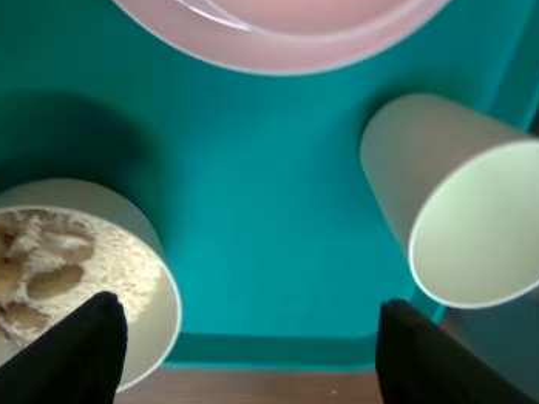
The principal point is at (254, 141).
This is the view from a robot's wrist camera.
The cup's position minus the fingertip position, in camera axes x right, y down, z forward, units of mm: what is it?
(108, -2, 136)
